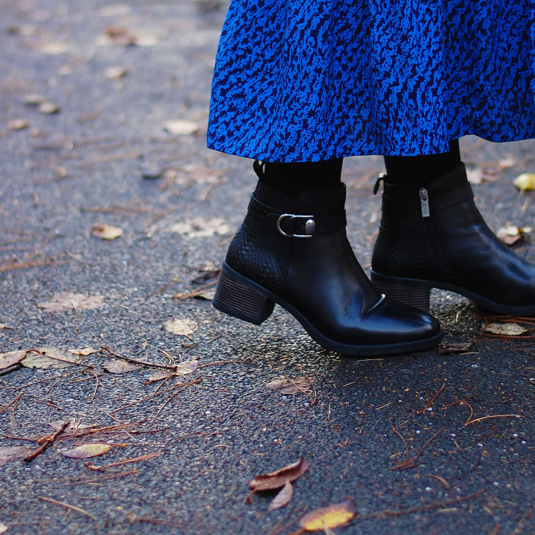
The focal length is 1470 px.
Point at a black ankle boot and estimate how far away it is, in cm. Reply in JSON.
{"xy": [314, 277], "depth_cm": 164.5}
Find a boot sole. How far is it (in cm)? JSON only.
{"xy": [265, 302], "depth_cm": 167.7}
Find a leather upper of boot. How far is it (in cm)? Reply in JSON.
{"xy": [461, 246], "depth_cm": 171.9}
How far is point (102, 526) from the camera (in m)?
1.429
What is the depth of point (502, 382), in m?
1.617
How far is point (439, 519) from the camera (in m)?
1.411
